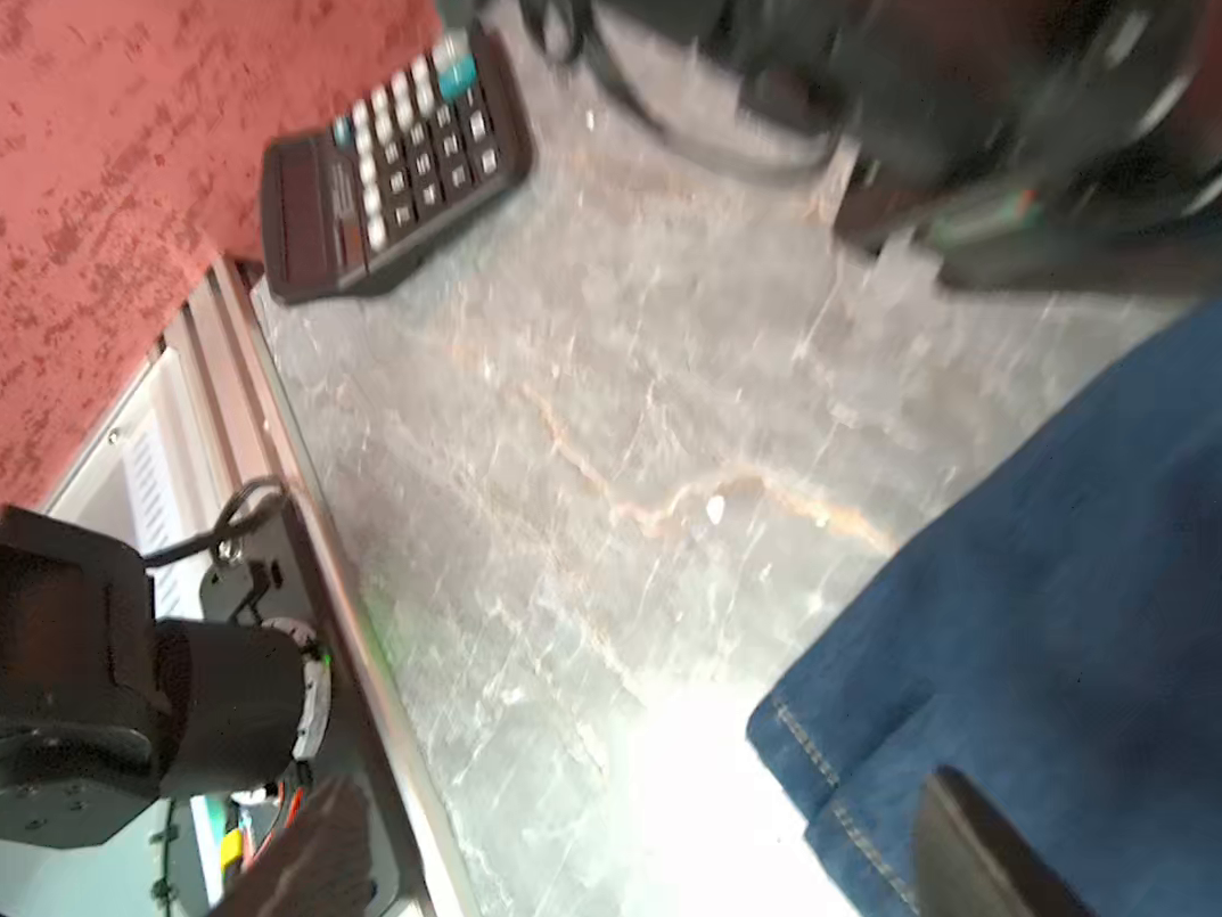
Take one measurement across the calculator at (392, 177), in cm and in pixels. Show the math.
Real size ≈ 15.2 cm
Opposite edges: (266, 258), (516, 98)
Size in the image = √((516 − 266)² + (258 − 98)²) = 297 px
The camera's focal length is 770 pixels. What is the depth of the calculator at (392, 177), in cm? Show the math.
Distance from the camera = focal length × real size ÷ size in the image = 770 × 15.2 ÷ 297 = 39.4 cm
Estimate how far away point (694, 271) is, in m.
0.30
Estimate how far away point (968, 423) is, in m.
0.23
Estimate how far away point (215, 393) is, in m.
0.48
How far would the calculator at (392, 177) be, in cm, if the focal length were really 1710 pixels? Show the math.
Distance from the camera = focal length × real size ÷ size in the image = 1710 × 15.2 ÷ 297 = 87.5 cm
